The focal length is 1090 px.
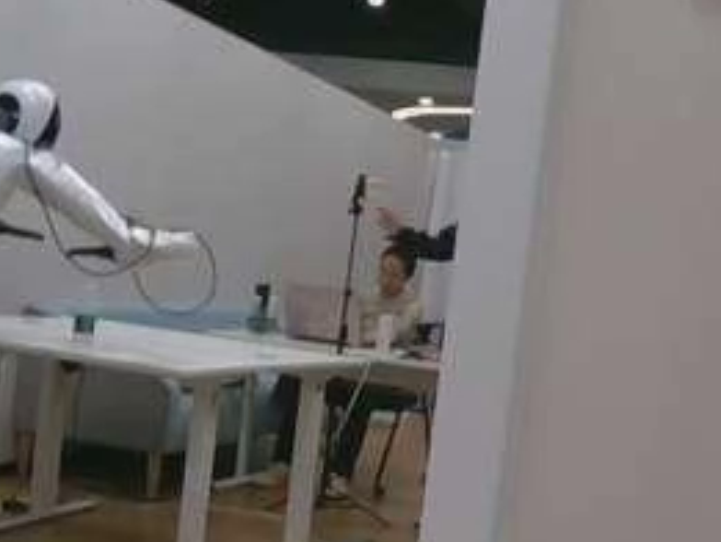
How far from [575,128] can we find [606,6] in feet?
0.280

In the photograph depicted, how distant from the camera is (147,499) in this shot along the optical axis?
4.427 metres

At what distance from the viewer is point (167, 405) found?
171.58 inches

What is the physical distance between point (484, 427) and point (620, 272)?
0.463 feet

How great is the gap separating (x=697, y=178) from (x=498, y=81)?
0.154m

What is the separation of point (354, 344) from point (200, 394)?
1.391 metres

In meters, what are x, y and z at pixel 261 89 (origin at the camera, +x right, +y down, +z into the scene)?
(-0.504, -0.962, 6.024)

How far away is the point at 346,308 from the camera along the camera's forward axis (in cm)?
431.1

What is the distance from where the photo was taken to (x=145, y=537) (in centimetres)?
390.7

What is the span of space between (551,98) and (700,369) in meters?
0.211

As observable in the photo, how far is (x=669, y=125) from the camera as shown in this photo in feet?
2.329

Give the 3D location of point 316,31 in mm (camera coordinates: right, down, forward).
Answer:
(-240, -1429, 6714)

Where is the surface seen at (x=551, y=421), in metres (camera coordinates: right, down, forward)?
(0.130, 0.103, 0.736)

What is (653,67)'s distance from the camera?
2.349 feet

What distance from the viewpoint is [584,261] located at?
2.396ft

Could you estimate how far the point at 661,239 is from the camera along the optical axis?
0.709 meters

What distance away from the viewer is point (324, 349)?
13.529 feet
